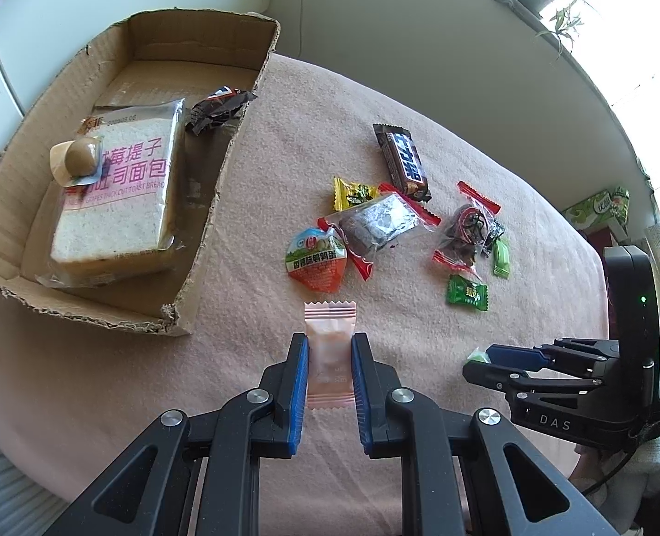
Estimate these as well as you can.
Please tell me whether pixel column 239, row 337 or pixel column 162, row 234 is farther from the camera.
Answer:
pixel column 239, row 337
Does the photo show a pale pink sachet? (Y/N)
Answer:
Y.
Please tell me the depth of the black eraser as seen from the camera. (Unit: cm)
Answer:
Black eraser not found.
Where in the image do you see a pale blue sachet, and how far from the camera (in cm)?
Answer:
No pale blue sachet in view.
Is pixel column 192, row 299 nearer to the camera than pixel column 386, row 264, or the other way round?
Answer:
pixel column 192, row 299
